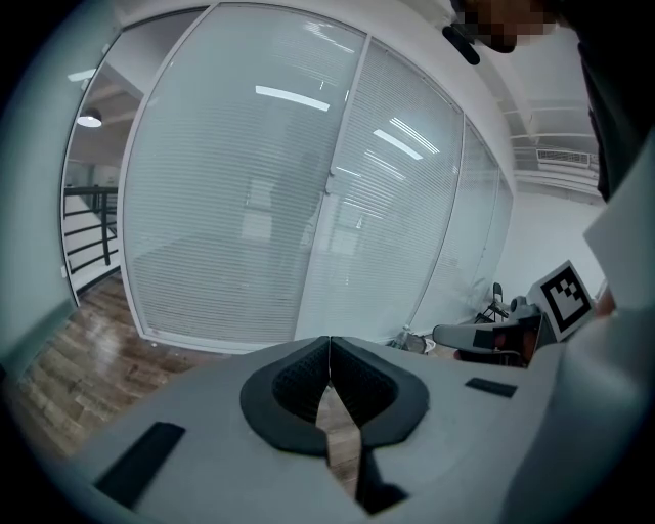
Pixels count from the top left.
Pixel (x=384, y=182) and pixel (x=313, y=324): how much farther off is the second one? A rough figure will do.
6 inches
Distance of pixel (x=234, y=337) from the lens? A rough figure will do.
33 inches
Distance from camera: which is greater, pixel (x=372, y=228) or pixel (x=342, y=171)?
pixel (x=372, y=228)
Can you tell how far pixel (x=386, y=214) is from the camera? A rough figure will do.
35 inches
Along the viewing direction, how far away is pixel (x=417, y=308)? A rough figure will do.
51 inches
